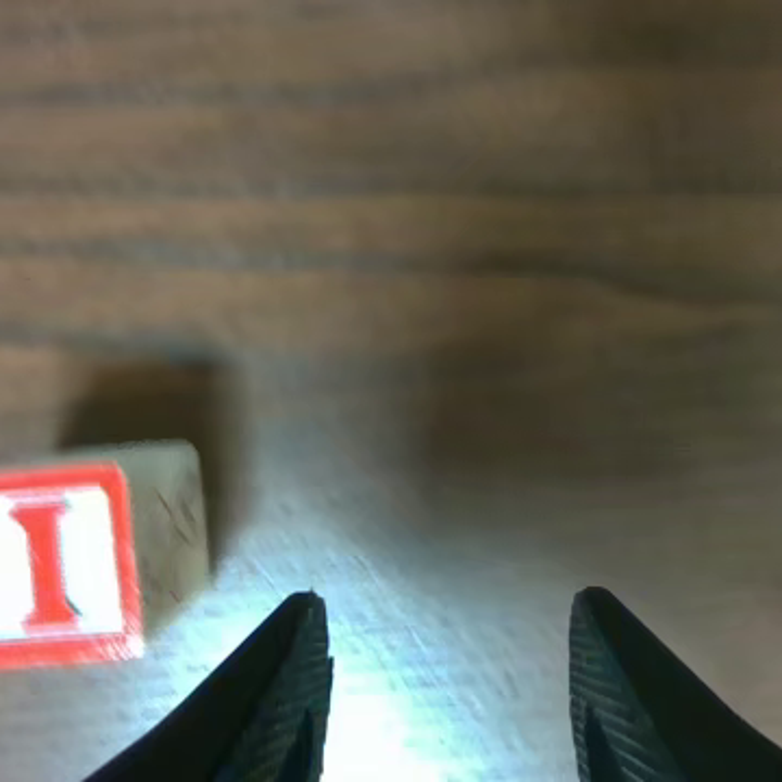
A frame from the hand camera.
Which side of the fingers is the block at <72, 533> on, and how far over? left 0.056 meters
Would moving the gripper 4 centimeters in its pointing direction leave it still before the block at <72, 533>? no
